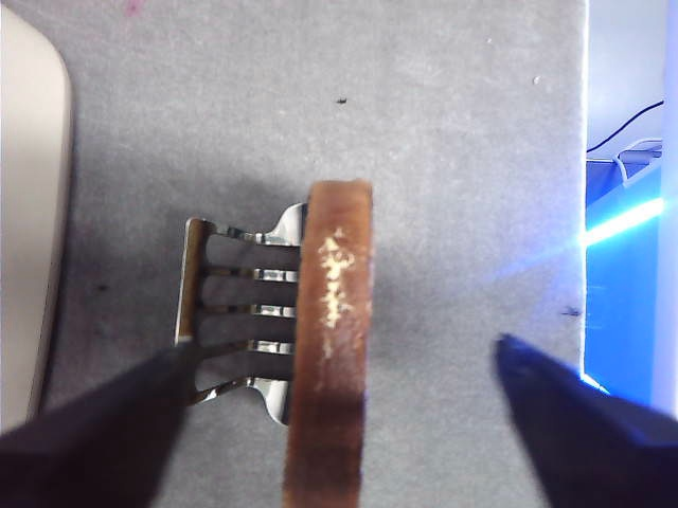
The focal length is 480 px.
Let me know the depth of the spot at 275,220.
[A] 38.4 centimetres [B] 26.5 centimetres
[B]
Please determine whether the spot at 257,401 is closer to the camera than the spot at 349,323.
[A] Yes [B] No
[B]
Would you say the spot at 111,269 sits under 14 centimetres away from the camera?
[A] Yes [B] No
[B]
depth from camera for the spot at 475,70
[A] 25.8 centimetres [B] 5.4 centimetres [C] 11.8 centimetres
[A]
